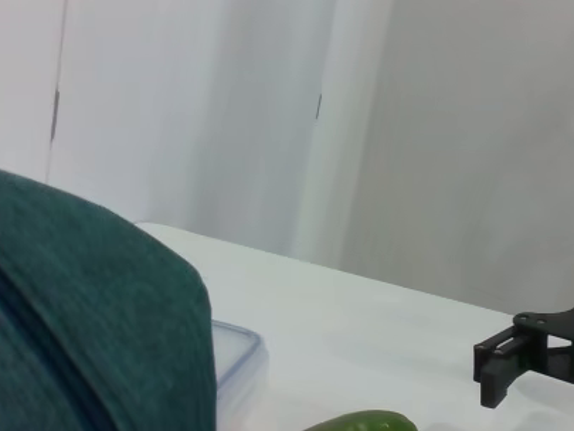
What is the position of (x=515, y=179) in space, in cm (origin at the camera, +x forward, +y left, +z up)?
(160.7, -42.6, 6.8)

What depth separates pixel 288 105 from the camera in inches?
50.10

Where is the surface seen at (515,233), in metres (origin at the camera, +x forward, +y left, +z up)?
(1.614, -0.429, -0.033)

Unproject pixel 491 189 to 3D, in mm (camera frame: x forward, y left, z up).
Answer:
(1622, -385, 50)

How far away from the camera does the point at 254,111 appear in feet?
3.805

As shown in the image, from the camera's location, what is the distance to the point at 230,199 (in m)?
1.162

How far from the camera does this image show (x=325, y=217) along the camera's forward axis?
5.187ft

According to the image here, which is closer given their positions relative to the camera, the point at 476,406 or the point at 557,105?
the point at 476,406

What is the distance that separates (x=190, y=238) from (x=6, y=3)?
34.1 centimetres

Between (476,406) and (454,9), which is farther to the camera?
(454,9)

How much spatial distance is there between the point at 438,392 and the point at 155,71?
0.453 metres

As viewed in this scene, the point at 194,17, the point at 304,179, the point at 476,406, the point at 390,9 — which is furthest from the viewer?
the point at 390,9

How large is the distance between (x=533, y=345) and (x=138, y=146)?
21.11 inches

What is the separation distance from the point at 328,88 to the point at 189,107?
0.478 metres

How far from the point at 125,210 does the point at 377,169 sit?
2.826 feet

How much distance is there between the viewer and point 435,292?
1676 millimetres

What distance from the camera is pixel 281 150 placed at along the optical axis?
129.3 centimetres

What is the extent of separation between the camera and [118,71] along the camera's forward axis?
0.838 m

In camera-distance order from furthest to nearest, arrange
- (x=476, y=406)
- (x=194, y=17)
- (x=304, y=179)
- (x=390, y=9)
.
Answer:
(x=390, y=9)
(x=304, y=179)
(x=194, y=17)
(x=476, y=406)

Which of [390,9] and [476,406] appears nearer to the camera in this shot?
[476,406]

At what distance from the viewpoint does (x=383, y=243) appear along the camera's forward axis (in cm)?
170.9

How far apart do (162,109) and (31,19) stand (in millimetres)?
243

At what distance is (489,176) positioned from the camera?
162.1 cm
